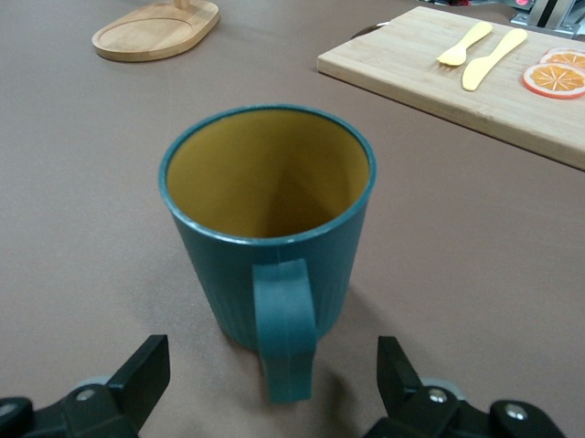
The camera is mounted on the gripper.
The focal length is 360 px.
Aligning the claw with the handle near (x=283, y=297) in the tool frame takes 1 cm to the right and 4 cm up.
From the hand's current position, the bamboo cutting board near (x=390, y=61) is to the right.
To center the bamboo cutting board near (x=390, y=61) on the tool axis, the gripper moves 11 cm to the right and 22 cm up.
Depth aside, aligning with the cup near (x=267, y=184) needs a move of 0 cm to the left and 8 cm up.
